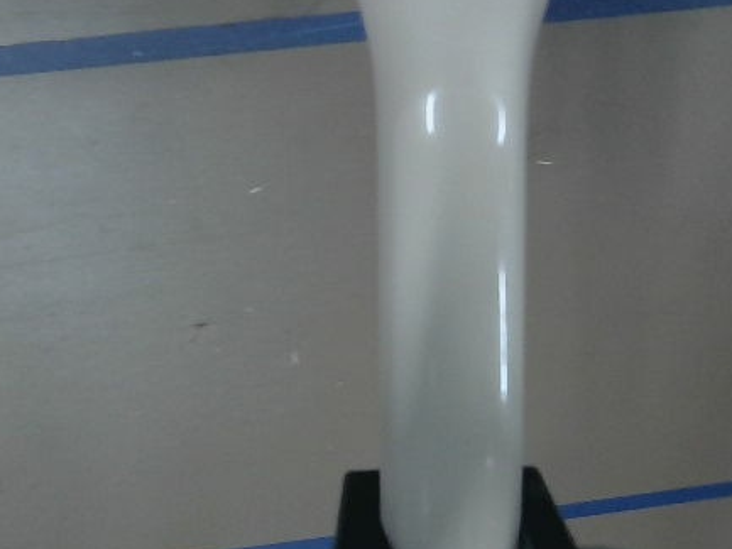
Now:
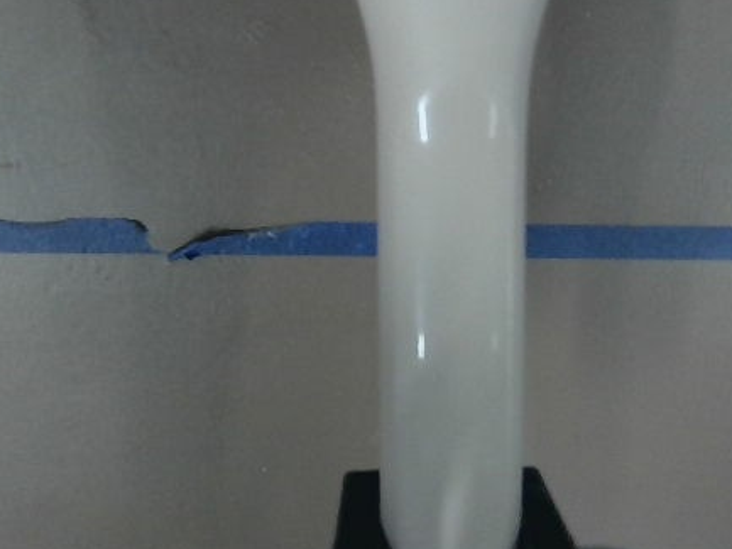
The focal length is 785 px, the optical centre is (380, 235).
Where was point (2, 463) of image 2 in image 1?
[613, 205]
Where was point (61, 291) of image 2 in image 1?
[697, 47]
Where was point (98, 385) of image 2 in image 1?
[703, 128]
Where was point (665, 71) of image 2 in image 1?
out of view
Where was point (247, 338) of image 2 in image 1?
out of view
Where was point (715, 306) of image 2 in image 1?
out of view
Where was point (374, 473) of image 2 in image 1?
on the gripper
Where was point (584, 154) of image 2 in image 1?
out of view
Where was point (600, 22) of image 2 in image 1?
out of view
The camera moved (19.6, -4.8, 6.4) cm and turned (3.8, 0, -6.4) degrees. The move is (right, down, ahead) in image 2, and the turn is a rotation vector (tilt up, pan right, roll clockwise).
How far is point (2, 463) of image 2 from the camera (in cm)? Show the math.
Match in image 1: (613, 205)
Lens distortion: small
Without the rotation = (613, 205) rotated by (-3.8, 0, 6.4) degrees = (612, 283)
Parallax in x = 612 − 2 = 610 px
Pixels from centre = 612 − 380 = 232 px
Depth = (focal length × move right − pixels from centre × move ahead) / parallax = (785 × 19.6 − 232 × 6.4) / 610 = (15386 − 1484.8) / 610 = 13901.2 / 610 = 22.8 cm
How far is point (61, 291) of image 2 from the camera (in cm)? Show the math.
Match in image 1: (697, 47)
Lens distortion: small
Without the rotation = (697, 47) rotated by (-3.8, 0, 6.4) degrees = (709, 137)
Parallax in x = 709 − 61 = 648 px
Pixels from centre = 709 − 380 = 329 px
Depth = (focal length × move right − pixels from centre × move ahead) / parallax = (785 × 19.6 − 329 × 6.4) / 648 = (15386 − 2105.6) / 648 = 13280.4 / 648 = 20.5 cm
